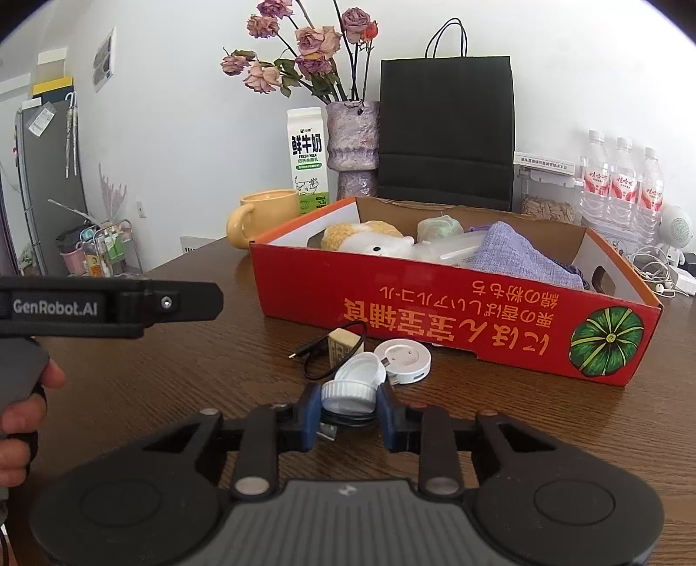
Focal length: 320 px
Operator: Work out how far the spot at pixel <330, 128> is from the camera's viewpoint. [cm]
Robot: 57.5
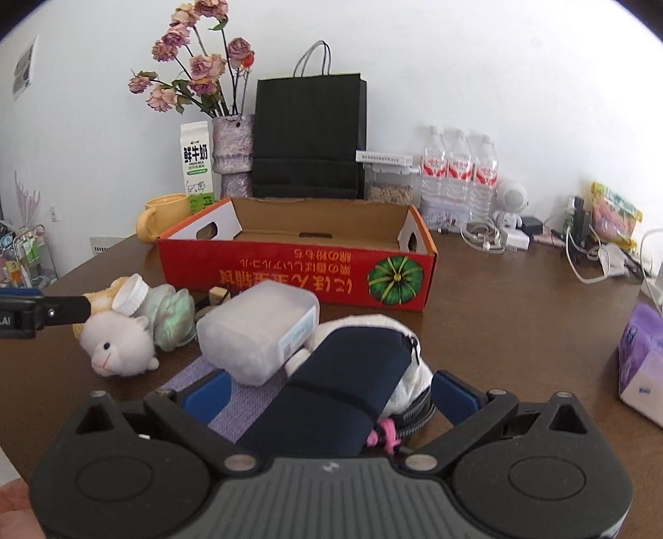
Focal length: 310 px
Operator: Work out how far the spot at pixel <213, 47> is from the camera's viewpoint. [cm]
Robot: 60.4
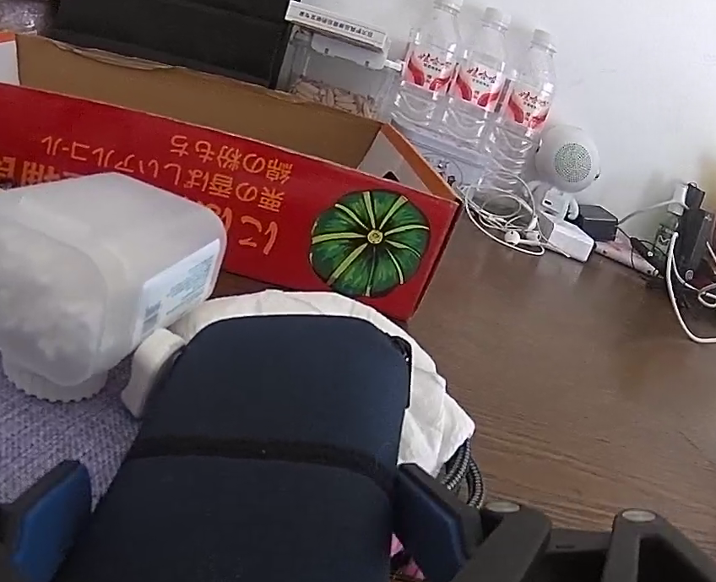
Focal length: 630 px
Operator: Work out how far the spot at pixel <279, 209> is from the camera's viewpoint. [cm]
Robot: 30.0
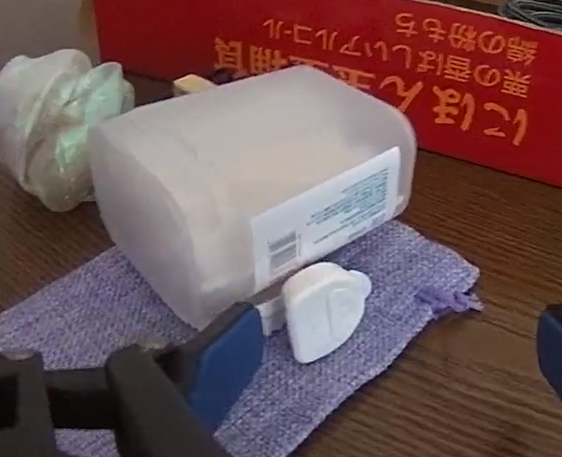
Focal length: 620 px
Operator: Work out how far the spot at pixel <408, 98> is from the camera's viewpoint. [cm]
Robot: 25.6
